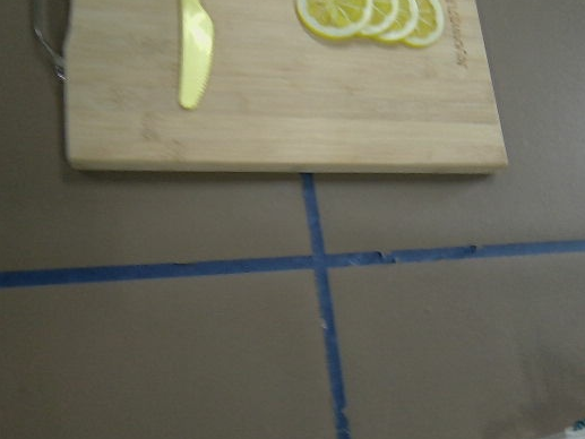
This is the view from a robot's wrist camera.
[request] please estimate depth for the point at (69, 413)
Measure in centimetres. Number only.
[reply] 32.1
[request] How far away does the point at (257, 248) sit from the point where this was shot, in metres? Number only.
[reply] 0.377
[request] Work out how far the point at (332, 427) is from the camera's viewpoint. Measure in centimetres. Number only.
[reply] 36.0
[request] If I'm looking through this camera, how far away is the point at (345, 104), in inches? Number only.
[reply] 15.9
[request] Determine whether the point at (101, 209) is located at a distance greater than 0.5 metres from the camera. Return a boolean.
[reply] False
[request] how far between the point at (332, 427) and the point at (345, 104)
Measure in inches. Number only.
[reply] 9.3
